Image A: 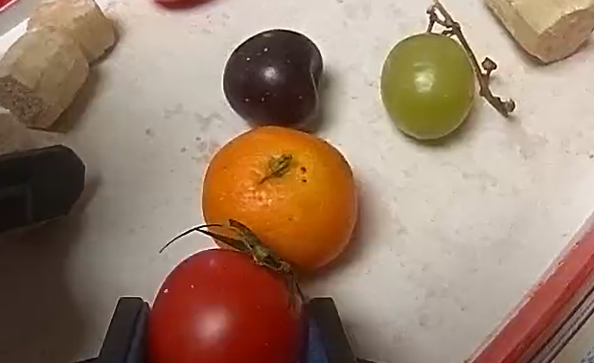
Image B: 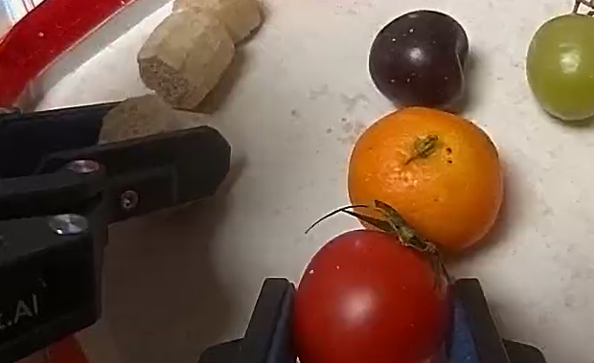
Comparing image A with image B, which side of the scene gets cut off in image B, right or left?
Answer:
Right
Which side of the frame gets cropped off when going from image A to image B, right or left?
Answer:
Right
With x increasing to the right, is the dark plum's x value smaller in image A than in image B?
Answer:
Yes
